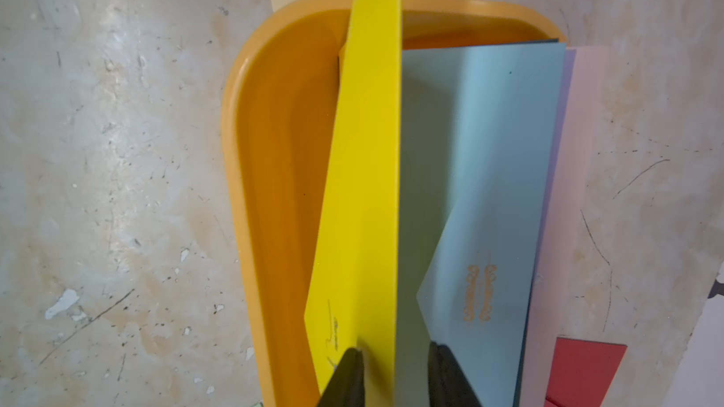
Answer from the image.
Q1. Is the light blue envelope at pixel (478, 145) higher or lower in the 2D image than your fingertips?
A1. Higher

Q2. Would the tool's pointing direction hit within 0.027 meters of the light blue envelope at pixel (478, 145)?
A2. No

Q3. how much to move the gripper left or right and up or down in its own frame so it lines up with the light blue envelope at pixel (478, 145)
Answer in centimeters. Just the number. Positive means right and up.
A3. (3.7, 4.5)

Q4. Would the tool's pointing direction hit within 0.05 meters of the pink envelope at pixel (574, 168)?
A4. No

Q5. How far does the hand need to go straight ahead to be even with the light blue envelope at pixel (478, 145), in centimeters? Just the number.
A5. 7.0

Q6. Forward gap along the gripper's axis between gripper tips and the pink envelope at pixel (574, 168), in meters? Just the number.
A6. 0.071

